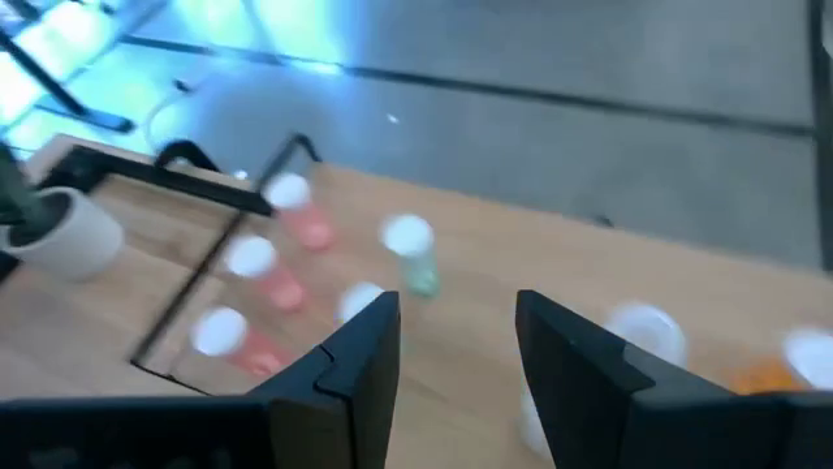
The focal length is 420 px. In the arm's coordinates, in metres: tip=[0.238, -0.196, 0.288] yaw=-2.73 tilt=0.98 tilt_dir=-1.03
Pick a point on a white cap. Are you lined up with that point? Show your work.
White cap: at (218, 331)
Where the gripper would land if lowered vertically: (494, 426)
Offset right in the picture: about -0.139 m
Offset up in the picture: about 0.038 m
Picture right, in the arm's axes = (cos(yaw), sin(yaw)) = (cos(-2.73), sin(-2.73)) = (-0.916, -0.400)
Picture up, in the arm's axes = (-sin(yaw), cos(yaw)) = (0.400, -0.916)
Move = offset right * picture right + offset up * picture up = -0.139 * (-0.916, -0.400) + 0.038 * (0.400, -0.916) = (0.143, 0.021) m
Goal = tip + move = (0.238, -0.196) + (0.143, 0.021) = (0.381, -0.175) m
Distance to move = sqrt(0.143^2 + 0.021^2) = 0.145 m
Lined up (within 0.02 m)? 0.145 >= 0.02, so no
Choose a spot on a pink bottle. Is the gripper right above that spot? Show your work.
Pink bottle: at (288, 188)
Where the gripper would land if lowered vertically: (494, 426)
Offset right in the picture: about -0.116 m
Offset up in the picture: about 0.132 m
Picture right, in the arm's axes = (cos(yaw), sin(yaw)) = (cos(-2.73), sin(-2.73)) = (-0.916, -0.400)
Picture up, in the arm's axes = (-sin(yaw), cos(yaw)) = (0.400, -0.916)
Move = offset right * picture right + offset up * picture up = -0.116 * (-0.916, -0.400) + 0.132 * (0.400, -0.916) = (0.159, -0.075) m
Goal = tip + move = (0.238, -0.196) + (0.159, -0.075) = (0.397, -0.271) m
Distance to move = sqrt(0.159^2 + (-0.075)^2) = 0.176 m
Lined up (within 0.02 m)? 0.176 >= 0.02, so no
